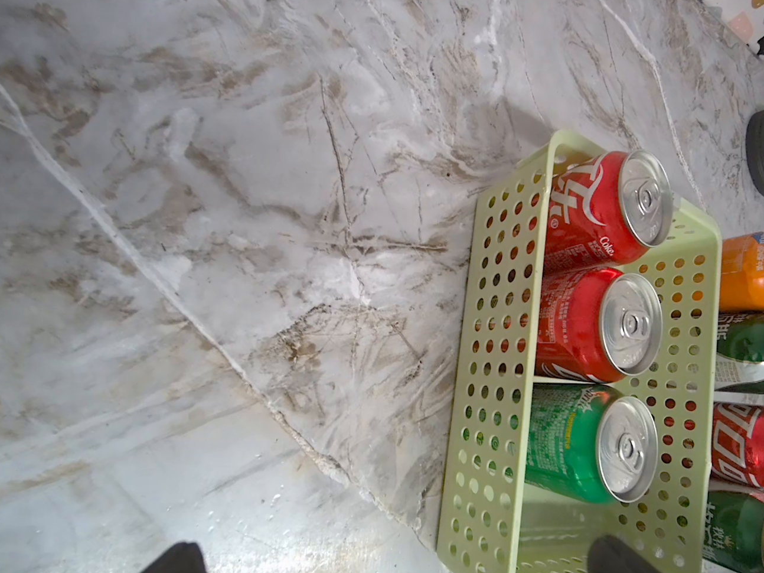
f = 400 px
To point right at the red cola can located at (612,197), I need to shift 12 cm to the right and 5 cm up.
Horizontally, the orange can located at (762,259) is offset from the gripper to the right.
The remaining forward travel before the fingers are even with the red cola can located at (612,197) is 17 cm.
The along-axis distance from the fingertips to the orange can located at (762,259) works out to 25 cm.
